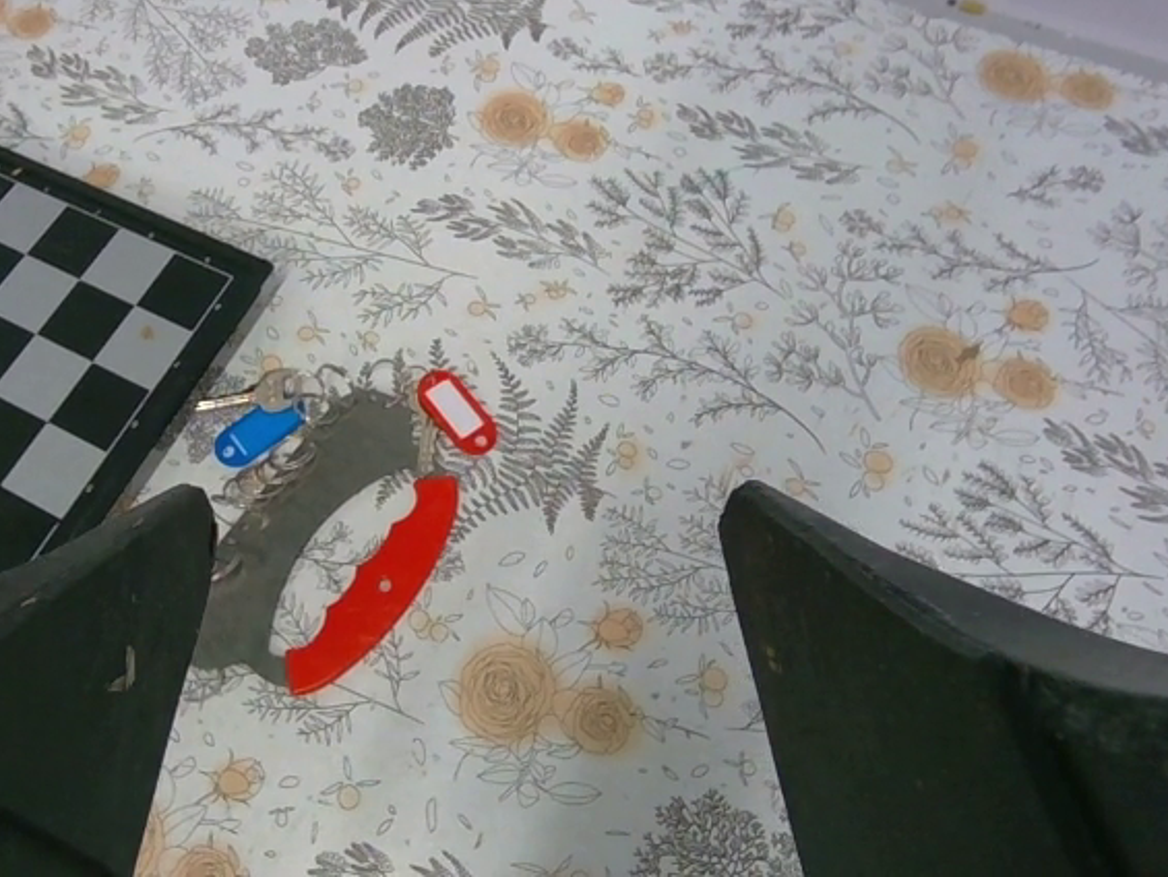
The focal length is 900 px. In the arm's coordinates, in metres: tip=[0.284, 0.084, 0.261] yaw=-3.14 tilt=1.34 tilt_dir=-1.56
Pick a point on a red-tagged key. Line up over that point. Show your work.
Red-tagged key: at (453, 410)
Where the gripper would land: (502, 703)
Error right in the picture ≈ -0.021 m
Error up in the picture ≈ 0.136 m
Picture right, in the arm's axes = (cos(yaw), sin(yaw)) = (cos(-3.14), sin(-3.14)) = (-1.000, -0.002)
Picture up, in the arm's axes = (-sin(yaw), cos(yaw)) = (0.002, -1.000)
Move = error right · picture right + error up · picture up = -0.021 · (-1.000, -0.002) + 0.136 · (0.002, -1.000) = (0.021, -0.136) m
Goal = tip + move = (0.284, 0.084) + (0.021, -0.136) = (0.305, -0.052) m
Length of the move = √(0.021² + (-0.136)²) = 0.138 m
Already lined up (within 0.02 m)? 0.138 ≥ 0.02, so no
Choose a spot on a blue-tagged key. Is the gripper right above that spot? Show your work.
Blue-tagged key: at (265, 427)
Where the gripper would land: (502, 703)
Error right in the picture ≈ -0.113 m
Error up in the picture ≈ 0.128 m
Picture right, in the arm's axes = (cos(yaw), sin(yaw)) = (cos(-3.14), sin(-3.14)) = (-1.000, -0.002)
Picture up, in the arm's axes = (-sin(yaw), cos(yaw)) = (0.002, -1.000)
Move = error right · picture right + error up · picture up = -0.113 · (-1.000, -0.002) + 0.128 · (0.002, -1.000) = (0.113, -0.128) m
Goal = tip + move = (0.284, 0.084) + (0.113, -0.128) = (0.397, -0.044) m
Length of the move = √(0.113² + (-0.128)²) = 0.171 m
Lined up (within 0.02 m)? 0.171 ≥ 0.02, so no
